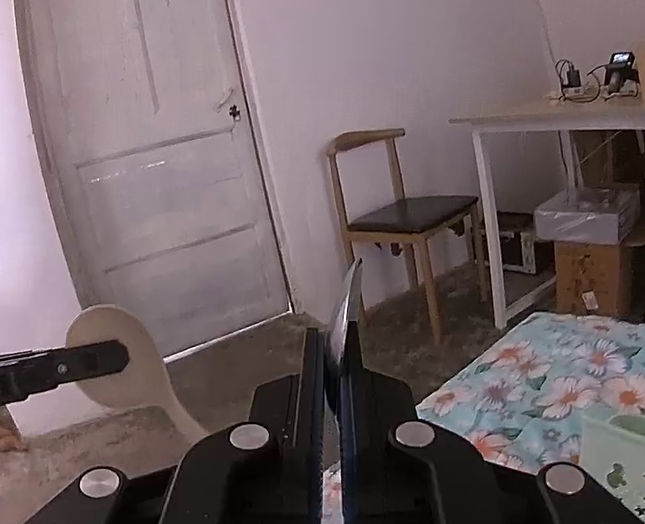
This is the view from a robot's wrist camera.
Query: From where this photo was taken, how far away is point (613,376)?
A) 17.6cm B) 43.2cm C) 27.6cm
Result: B
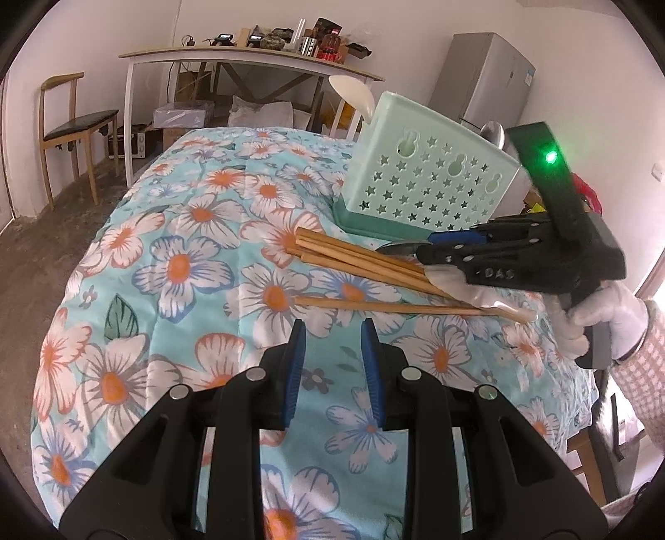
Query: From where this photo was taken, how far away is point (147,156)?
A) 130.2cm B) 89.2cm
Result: A
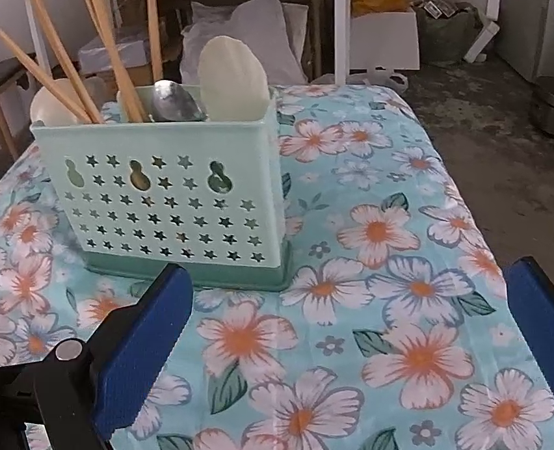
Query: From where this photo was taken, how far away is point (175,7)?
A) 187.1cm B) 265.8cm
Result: A
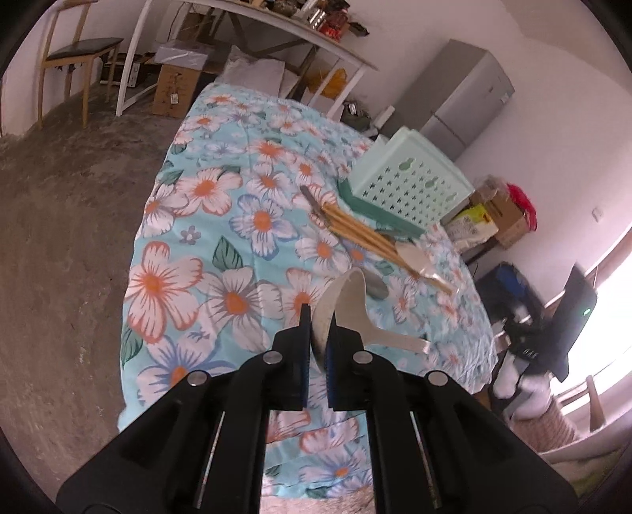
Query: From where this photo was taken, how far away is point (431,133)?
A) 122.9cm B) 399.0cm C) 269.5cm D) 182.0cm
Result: D
